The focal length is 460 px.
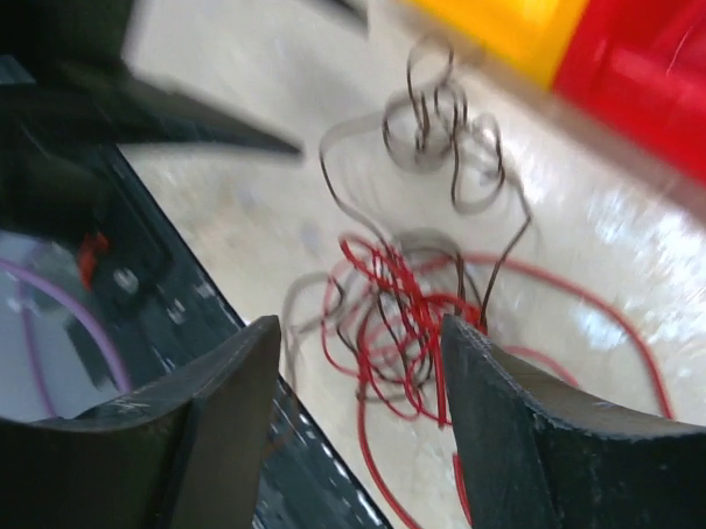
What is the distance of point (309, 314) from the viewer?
0.27 m

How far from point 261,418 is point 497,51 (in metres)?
0.18

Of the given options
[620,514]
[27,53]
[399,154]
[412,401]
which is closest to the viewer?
[620,514]

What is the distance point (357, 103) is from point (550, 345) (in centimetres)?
17.4

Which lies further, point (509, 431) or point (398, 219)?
point (398, 219)

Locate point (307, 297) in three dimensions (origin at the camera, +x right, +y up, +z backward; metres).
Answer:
(-0.027, -0.020, -0.273)

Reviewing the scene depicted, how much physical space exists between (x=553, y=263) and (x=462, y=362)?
11.8 cm

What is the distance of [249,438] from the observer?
0.11 meters

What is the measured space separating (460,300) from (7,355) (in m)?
0.41

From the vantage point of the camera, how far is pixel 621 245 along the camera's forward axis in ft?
0.65

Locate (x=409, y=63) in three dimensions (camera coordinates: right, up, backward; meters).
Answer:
(0.032, 0.115, -0.262)

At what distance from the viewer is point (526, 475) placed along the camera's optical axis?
0.07 m

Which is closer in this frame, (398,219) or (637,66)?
(637,66)

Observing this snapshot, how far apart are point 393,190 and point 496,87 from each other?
2.93 inches

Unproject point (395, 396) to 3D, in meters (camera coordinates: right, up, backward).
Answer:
(0.022, -0.069, -0.238)

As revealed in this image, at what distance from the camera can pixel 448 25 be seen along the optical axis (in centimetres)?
22.5

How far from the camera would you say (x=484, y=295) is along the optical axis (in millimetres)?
223

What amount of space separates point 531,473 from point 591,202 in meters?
0.17

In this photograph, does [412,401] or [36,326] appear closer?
[412,401]

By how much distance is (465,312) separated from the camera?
224 millimetres

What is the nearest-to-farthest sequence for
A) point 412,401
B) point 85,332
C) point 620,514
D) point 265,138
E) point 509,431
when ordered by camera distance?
1. point 620,514
2. point 509,431
3. point 265,138
4. point 412,401
5. point 85,332

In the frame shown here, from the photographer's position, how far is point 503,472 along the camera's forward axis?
0.08 meters

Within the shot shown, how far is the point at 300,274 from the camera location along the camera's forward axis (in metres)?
0.28
